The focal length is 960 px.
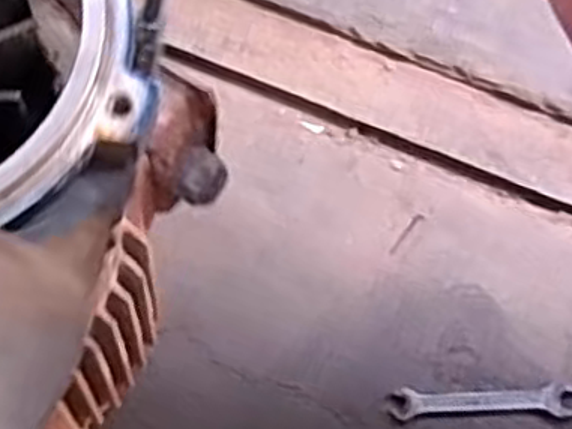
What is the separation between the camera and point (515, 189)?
0.784 meters

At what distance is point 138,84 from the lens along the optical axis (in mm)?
298

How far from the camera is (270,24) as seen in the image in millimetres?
816

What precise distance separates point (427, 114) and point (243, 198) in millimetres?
164

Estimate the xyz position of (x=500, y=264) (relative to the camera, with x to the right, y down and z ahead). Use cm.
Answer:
(16.2, 4.0, 76.3)

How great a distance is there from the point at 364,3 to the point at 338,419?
0.348 meters

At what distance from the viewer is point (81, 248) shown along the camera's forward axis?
283 mm

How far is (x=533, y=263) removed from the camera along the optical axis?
76.6cm

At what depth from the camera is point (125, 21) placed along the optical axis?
12.03 inches

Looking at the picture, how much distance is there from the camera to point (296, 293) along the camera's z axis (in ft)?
2.415

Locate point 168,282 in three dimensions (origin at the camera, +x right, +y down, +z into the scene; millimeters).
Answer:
(-90, 52, 720)

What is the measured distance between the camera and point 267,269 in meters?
0.739

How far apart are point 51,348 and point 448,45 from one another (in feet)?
2.022

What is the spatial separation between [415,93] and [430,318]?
0.614ft

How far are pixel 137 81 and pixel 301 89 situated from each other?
1.668ft

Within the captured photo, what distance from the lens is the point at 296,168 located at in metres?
0.777

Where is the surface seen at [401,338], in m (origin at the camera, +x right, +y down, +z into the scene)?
(0.085, 0.094, 0.731)

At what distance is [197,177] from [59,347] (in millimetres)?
255
